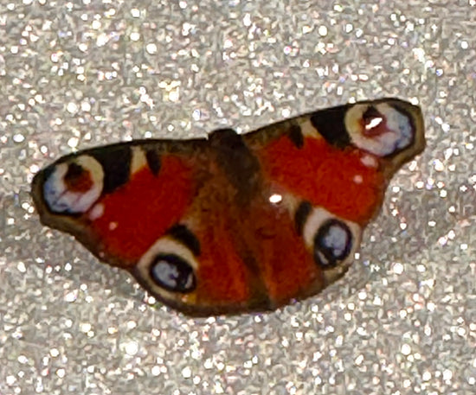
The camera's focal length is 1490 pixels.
What's the depth to the surface at <87, 312>? Give it in inches.
=> 4.7
What's the depth to the butterfly pin? Give it in inches.
=> 4.5
What's the depth to the surface at <132, 200>? Give it in inches.
=> 4.4
What's the depth to the surface at <317, 312>? Give it in inches.
=> 4.7
What's the depth to the surface at <202, 152>? Give it in inches.
=> 4.5
What's the as-the-crow-flies distance from the butterfly pin at <236, 206> to the surface at <202, 152>? Give it in inches.
=> 0.2
